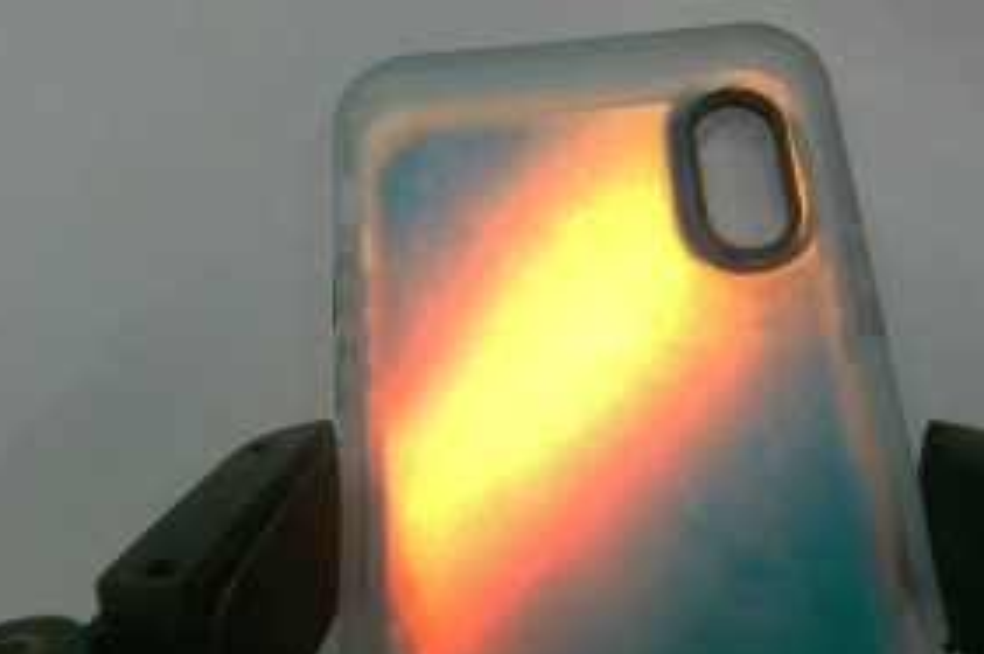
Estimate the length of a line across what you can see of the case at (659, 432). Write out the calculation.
Actual size: about 6.8 cm
Edges: (342, 435), (905, 431)
Size in pixels = sqrt((905 - 342)^2 + (435 - 431)^2) = 563 px
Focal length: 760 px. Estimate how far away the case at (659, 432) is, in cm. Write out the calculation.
Depth = focal length * actual size / size in pixels = 760 * 6.8 / 563 = 9.2 cm
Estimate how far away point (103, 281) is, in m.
0.118
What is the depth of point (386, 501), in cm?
8.9
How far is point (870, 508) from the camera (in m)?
0.087
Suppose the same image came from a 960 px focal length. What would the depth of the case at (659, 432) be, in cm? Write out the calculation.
Depth = focal length * actual size / size in pixels = 960 * 6.8 / 563 = 11.6 cm
